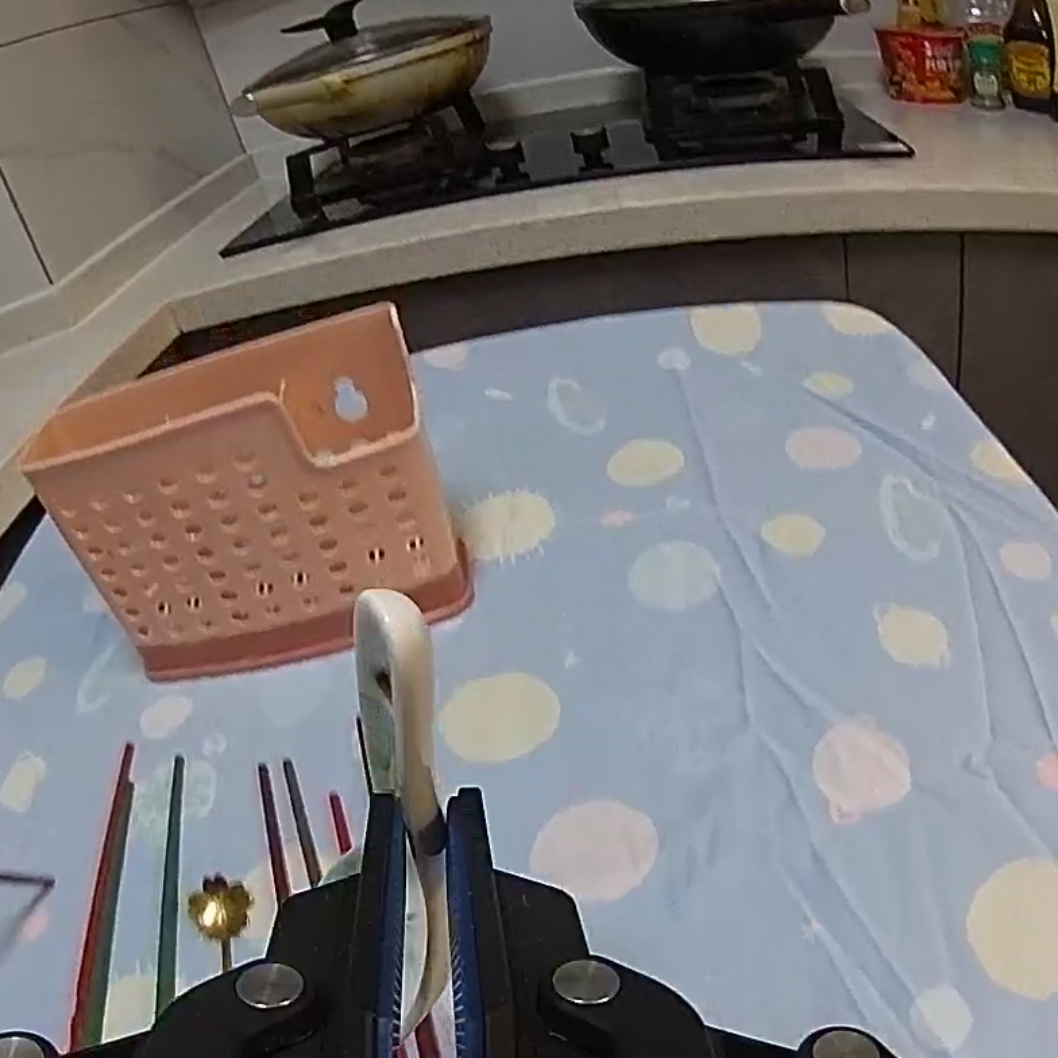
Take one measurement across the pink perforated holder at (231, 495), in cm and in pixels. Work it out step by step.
Physical size ~ 15.6 cm
Edges: (199, 360), (291, 658)
Apparent size = sqrt((291 - 199)**2 + (658 - 360)**2) = 312 px
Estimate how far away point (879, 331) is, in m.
0.521
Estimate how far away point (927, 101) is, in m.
0.795
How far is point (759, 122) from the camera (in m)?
0.753
